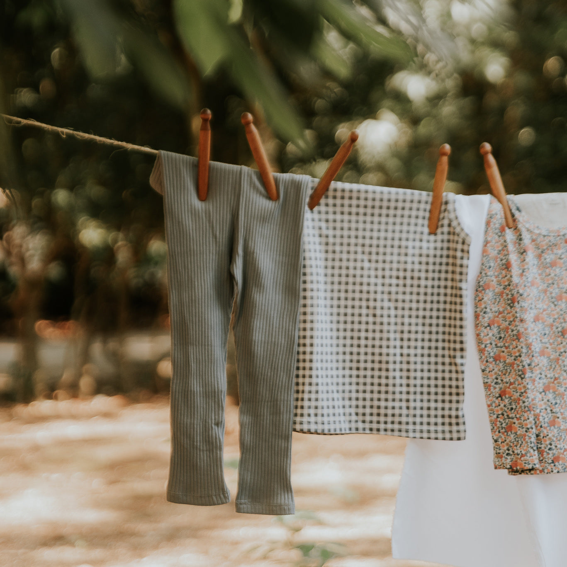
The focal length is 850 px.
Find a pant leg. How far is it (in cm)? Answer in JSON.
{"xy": [199, 324], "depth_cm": 98.5}
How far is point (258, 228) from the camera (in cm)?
101.0
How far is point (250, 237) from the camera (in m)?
1.006
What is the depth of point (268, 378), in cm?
100.2
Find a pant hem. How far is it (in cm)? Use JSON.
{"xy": [198, 499], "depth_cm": 97.4}
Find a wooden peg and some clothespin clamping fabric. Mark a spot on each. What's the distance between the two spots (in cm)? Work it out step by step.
Wooden peg: pixel (204, 152), depth: about 97.8 cm
Clothespin clamping fabric: pixel (439, 186), depth: about 103.0 cm
Gap across the image: about 28.1 cm
Depth gap = 103.0 - 97.8 = 5.2 cm
Distance = sqrt(gap across the image^2 + depth gap^2) = sqrt(28.1^2 + 5.2^2) = 28.6 cm
